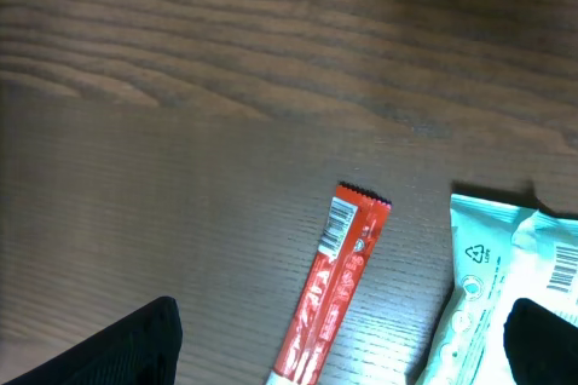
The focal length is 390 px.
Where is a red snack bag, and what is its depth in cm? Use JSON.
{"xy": [358, 212], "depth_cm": 22.6}
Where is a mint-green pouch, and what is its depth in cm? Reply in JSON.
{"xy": [533, 256], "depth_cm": 19.5}
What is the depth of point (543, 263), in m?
0.194
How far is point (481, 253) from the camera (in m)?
0.197
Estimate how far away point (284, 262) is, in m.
0.244
